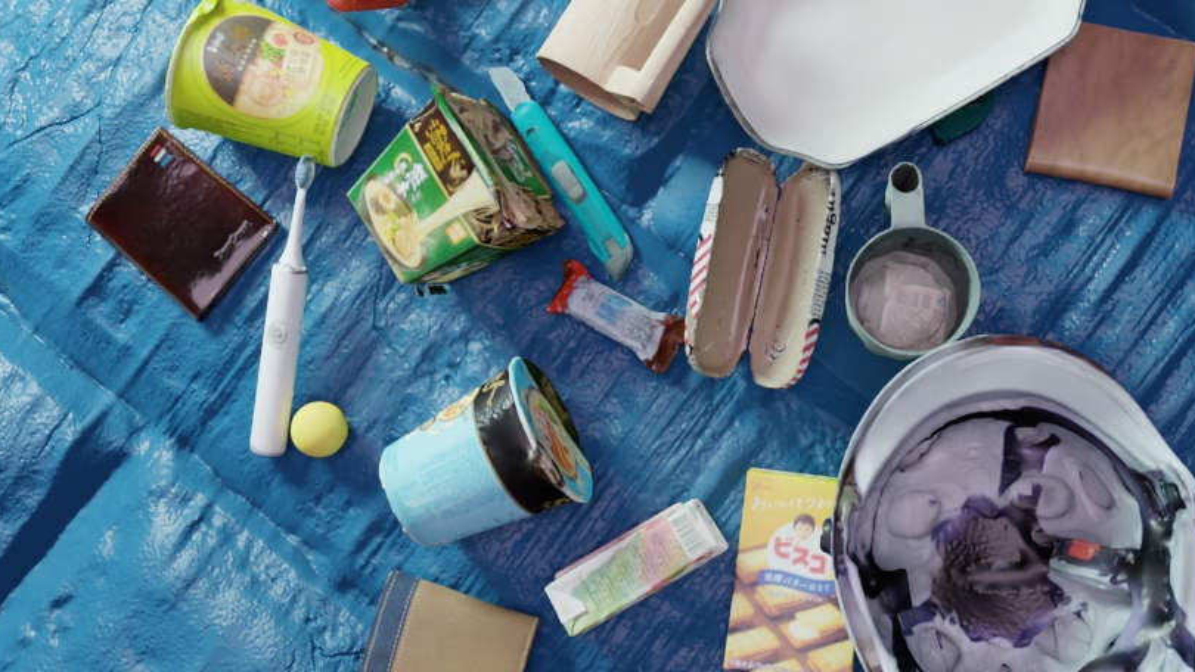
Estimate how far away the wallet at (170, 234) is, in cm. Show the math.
Endpoints: (123, 169), (244, 270)
Physical size ≈ 12.0 cm
Apparent size = √((244 − 123)² + (270 − 169)²) = 158 px
Focal length ≈ 1350 px
Distance = focal length × physical size ÷ apparent size = 1350 × 12.0 ÷ 158 = 102.5 cm
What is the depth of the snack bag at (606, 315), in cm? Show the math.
Endpoints: (560, 286), (677, 350)
Physical size ≈ 9.5 cm
Apparent size = √((677 − 560)² + (350 − 286)²) = 133 px
Distance = focal length × physical size ÷ apparent size = 1350 × 9.5 ÷ 133 = 96.4 cm
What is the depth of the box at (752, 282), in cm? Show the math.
Endpoints: (757, 151), (713, 378)
Physical size ≈ 15.9 cm
Apparent size = √((757 − 713)² + (378 − 151)²) = 231 px
Distance = focal length × physical size ÷ apparent size = 1350 × 15.9 ÷ 231 = 92.9 cm
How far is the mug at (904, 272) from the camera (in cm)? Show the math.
Endpoints: (907, 161), (907, 360)
Physical size ≈ 13.3 cm
Apparent size = 360 − 161 = 199 px
Distance = focal length × physical size ÷ apparent size = 1350 × 13.3 ÷ 199 = 90.2 cm
